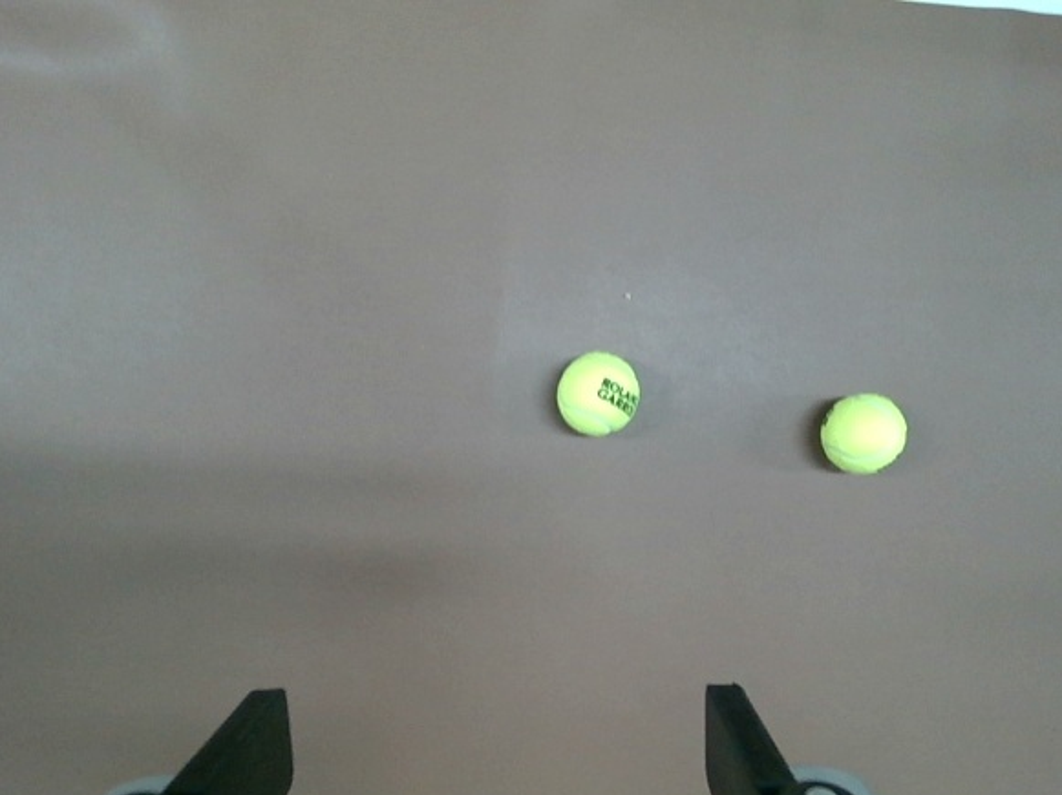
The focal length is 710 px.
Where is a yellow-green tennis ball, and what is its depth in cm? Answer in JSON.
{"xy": [863, 430], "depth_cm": 57.6}
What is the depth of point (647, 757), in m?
0.643
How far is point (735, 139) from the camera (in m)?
0.606
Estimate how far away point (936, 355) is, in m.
0.625
